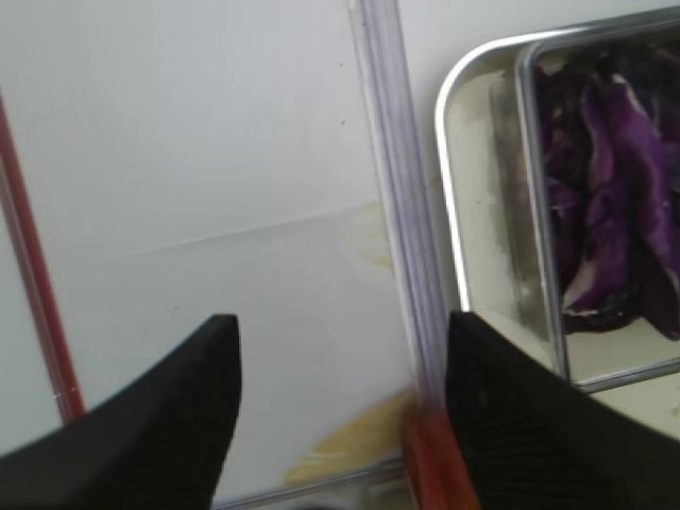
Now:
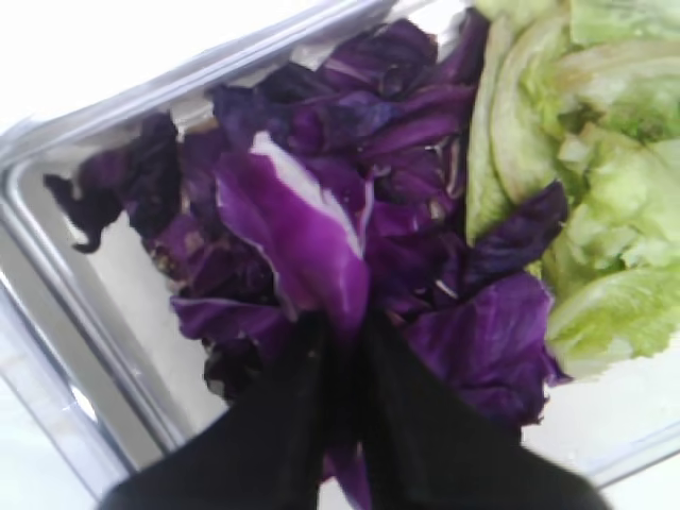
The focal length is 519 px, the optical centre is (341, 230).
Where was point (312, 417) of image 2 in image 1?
on the gripper
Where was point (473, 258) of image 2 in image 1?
out of view
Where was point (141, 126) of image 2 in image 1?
[579, 52]
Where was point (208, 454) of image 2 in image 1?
on the gripper
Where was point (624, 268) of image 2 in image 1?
out of view
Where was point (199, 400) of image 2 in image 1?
[484, 262]
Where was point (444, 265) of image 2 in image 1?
out of view
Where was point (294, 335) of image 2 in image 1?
on the gripper
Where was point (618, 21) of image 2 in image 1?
out of view
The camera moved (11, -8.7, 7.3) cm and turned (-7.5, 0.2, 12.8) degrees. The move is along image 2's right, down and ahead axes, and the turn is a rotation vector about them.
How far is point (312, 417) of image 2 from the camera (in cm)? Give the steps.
In image 1: it moves with the camera, so can't triangulate
Depth by eye ≈ 8.3 cm
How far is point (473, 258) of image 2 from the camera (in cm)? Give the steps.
In image 1: out of view, so can't triangulate
Depth by eye ≈ 14.5 cm
